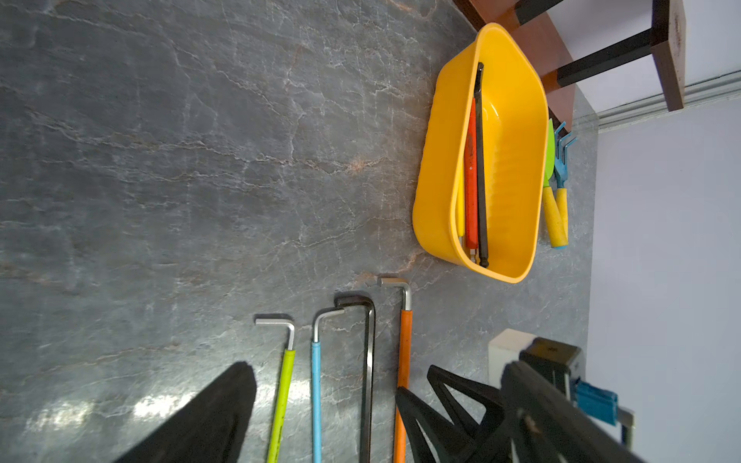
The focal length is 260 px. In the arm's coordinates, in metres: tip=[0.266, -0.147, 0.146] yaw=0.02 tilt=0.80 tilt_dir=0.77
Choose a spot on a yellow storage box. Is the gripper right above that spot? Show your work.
Yellow storage box: at (513, 95)
Going straight down, the gripper lands at: (270, 305)
Offset right in the image ≈ 0.291 m
Offset up in the image ≈ 0.224 m
Image right, in the arm's axes = (cos(yaw), sin(yaw)) = (cos(0.02), sin(0.02)) = (1.000, 0.020)
Image up, in the arm's axes = (-sin(yaw), cos(yaw)) = (-0.020, 1.000)
Move = offset right × image right + offset up × image up = 0.291 × (1.000, 0.020) + 0.224 × (-0.020, 1.000) = (0.287, 0.230) m
New position = tip + move = (0.266, -0.147) + (0.287, 0.230) = (0.553, 0.083) m
Distance to move = √(0.287² + 0.230²) = 0.368 m
Lined up (within 0.02 m)? 0.368 ≥ 0.02, so no
